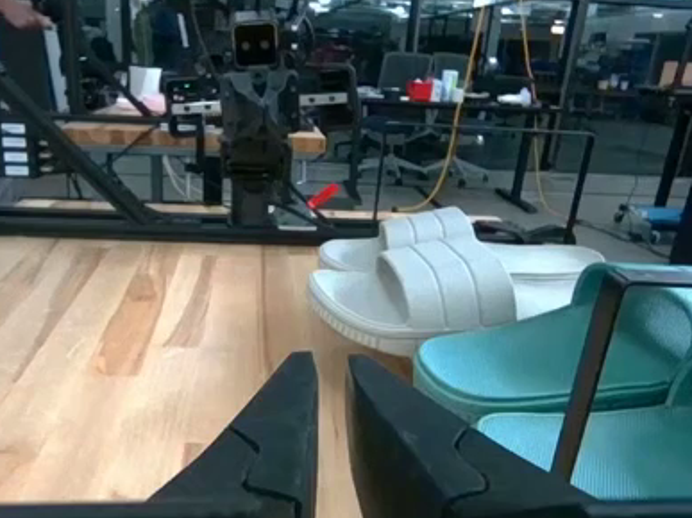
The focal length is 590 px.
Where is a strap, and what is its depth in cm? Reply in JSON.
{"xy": [444, 224], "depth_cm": 49.9}
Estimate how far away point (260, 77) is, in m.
0.564
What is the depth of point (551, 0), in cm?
457.9
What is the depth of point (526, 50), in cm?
462.5
